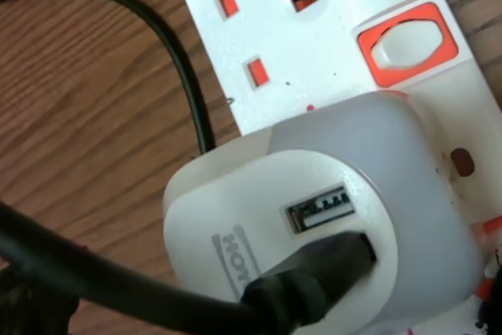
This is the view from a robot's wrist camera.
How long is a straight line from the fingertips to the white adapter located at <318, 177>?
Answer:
2.8 centimeters
